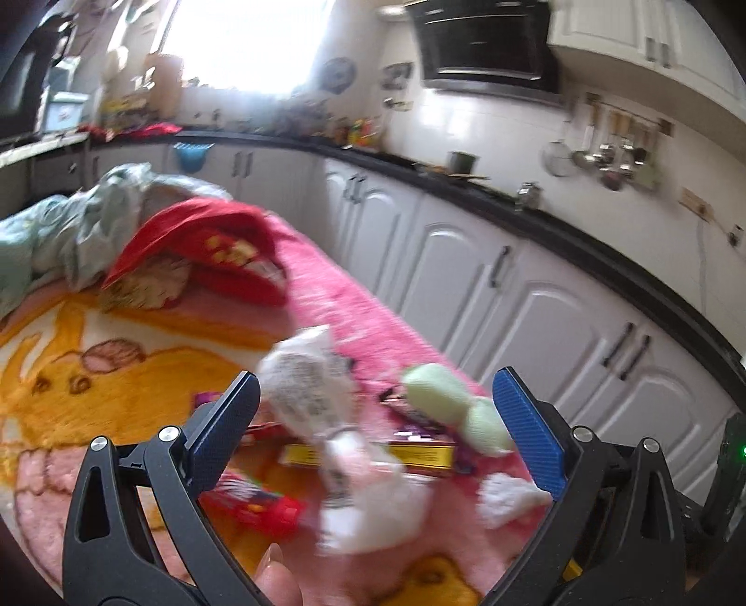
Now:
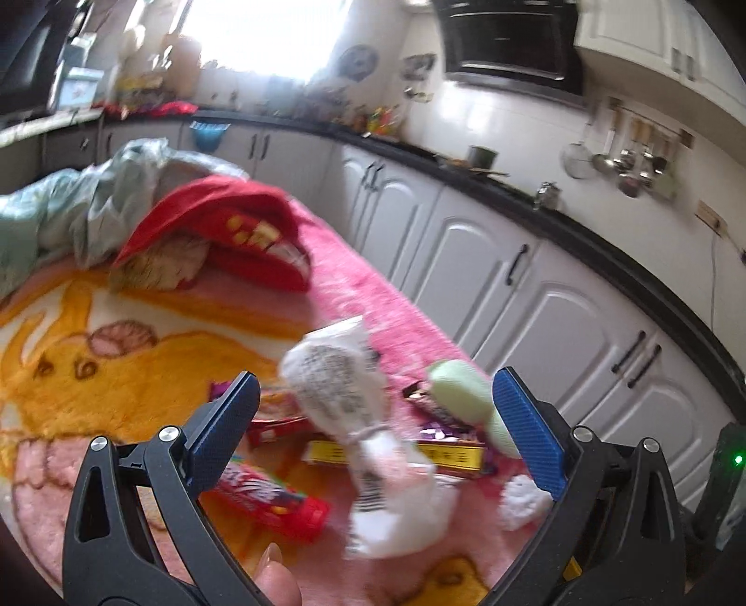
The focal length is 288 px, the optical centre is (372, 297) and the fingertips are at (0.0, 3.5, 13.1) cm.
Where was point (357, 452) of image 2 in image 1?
[323, 451]
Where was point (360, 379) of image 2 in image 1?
[326, 384]
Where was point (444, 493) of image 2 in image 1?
[412, 491]
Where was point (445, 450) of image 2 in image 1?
[416, 450]
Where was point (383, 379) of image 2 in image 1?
[350, 383]
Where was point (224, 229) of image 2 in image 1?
[203, 248]
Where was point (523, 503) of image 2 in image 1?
[500, 501]
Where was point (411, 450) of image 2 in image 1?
[380, 450]
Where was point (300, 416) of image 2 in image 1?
[276, 422]
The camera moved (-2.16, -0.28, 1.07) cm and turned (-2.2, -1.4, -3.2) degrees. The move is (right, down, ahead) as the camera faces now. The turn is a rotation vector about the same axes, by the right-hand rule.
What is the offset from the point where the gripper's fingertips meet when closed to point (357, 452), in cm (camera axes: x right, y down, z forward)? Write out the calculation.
Same point in image 1: (323, 451)
Lens distortion: too large to triangulate
Estimated depth ≈ 14.6 cm
Right of the camera ≈ -0.9 cm
Down from the camera ≈ 8.8 cm
Offset = (right, down, depth) − fingertips = (-0.9, 8.8, 14.6) − (0.0, 3.5, 13.1) = (-0.9, 5.3, 1.5) cm
Between the fingers? no
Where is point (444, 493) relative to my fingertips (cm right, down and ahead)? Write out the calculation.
Same point in image 1: (412, 491)
Lens distortion: too large to triangulate
Estimated depth ≈ 13.8 cm
Right of the camera ≈ 4.2 cm
Down from the camera ≈ 11.7 cm
Offset = (right, down, depth) − fingertips = (4.2, 11.7, 13.8) − (0.0, 3.5, 13.1) = (4.2, 8.2, 0.7) cm
Between the fingers? no
